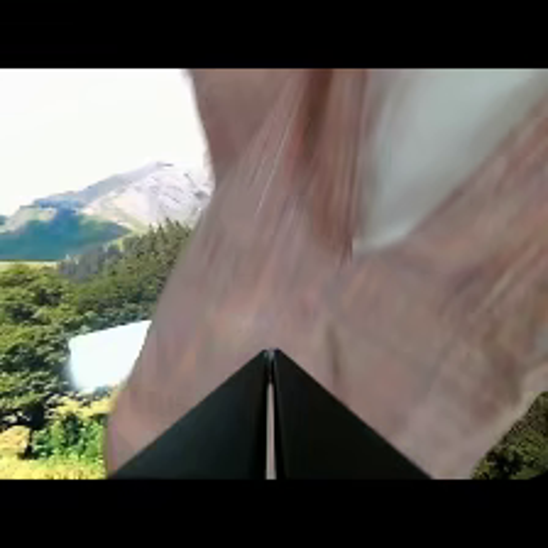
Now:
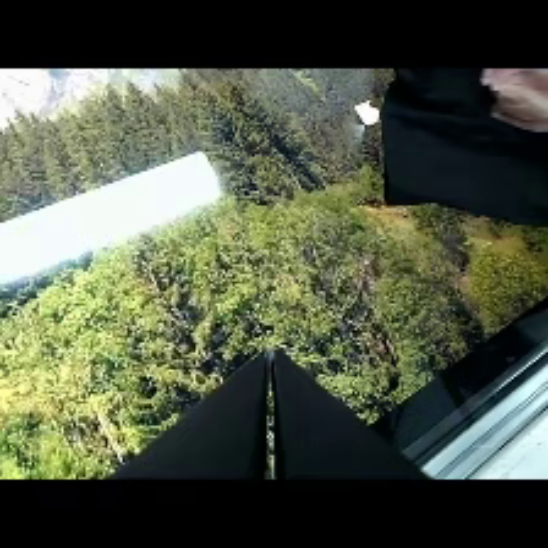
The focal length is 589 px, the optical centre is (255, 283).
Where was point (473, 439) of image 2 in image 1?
out of view
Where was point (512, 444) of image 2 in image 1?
out of view
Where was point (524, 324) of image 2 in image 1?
out of view
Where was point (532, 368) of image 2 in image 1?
out of view
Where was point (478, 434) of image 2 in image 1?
out of view
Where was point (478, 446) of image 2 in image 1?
out of view
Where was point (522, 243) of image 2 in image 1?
out of view
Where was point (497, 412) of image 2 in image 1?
out of view
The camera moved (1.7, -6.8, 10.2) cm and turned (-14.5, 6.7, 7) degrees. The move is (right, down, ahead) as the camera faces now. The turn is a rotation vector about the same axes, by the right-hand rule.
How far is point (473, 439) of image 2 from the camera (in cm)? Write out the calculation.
In image 1: out of view, so can't triangulate
Depth ≈ 63.5 cm
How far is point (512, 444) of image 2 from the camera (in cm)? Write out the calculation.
In image 1: out of view, so can't triangulate
Depth ≈ 65.0 cm
